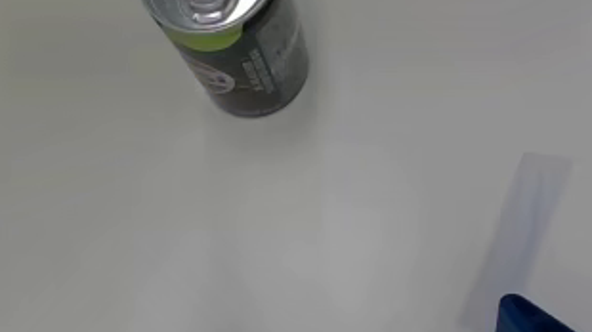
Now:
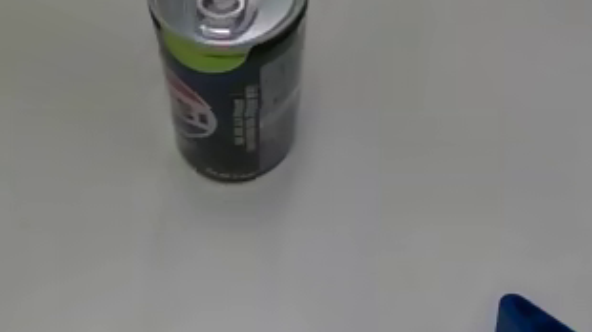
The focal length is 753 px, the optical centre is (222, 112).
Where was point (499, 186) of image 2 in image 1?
[502, 56]
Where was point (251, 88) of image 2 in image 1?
[253, 52]
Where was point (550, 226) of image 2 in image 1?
[555, 81]
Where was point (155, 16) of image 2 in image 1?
[155, 17]
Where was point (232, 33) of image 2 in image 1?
[223, 14]
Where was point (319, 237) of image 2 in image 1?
[351, 145]
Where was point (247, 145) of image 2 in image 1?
[266, 89]
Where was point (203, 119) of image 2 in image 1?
[221, 80]
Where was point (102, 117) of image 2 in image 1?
[137, 87]
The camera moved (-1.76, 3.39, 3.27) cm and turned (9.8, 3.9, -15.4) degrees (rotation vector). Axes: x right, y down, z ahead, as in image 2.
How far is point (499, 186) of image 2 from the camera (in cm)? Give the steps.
Match in image 1: (502, 56)
Lens distortion: small
With the camera's turn undone = (502, 56) rotated by (-9.8, -3.9, 15.4) degrees = (436, 252)
Shift in y = 252 - 186 = 66 px
Pixels from centre = 252 - 112 = 140 px
Depth = (focal length * move down - pixels from centre * move ahead) / shift = (753 * 3.39 - 140 * 3.27) / 66 = (2552.67 - 457.8) / 66 = 2094.87 / 66 = 31.7 cm
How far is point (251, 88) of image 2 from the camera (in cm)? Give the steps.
Match in image 1: (253, 52)
Lens distortion: small
With the camera's turn undone = (253, 52) rotated by (-9.8, -3.9, 15.4) degrees = (200, 183)
Shift in y = 183 - 88 = 95 px
Pixels from centre = 183 - 112 = 71 px
Depth = (focal length * move down - pixels from centre * move ahead) / shift = (753 * 3.39 - 71 * 3.27) / 95 = (2552.67 - 232.17) / 95 = 2320.5 / 95 = 24.4 cm
